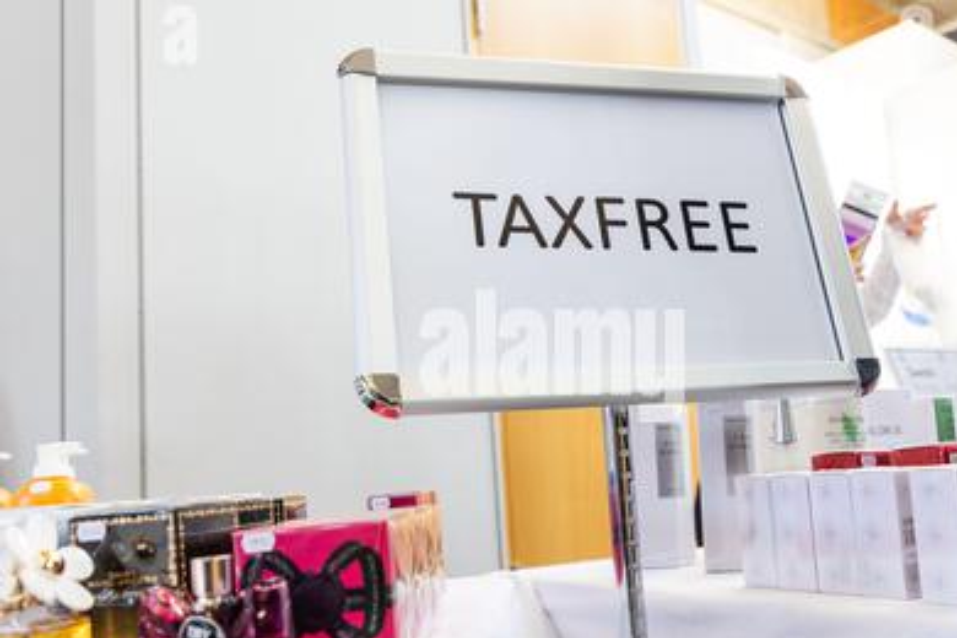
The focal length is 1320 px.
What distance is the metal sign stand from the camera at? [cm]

The metal sign stand sits about 108.7 cm away.

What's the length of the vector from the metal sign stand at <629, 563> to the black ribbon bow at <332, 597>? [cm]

That's roughly 24.8 cm.

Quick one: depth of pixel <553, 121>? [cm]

Maybe 112.0 cm.

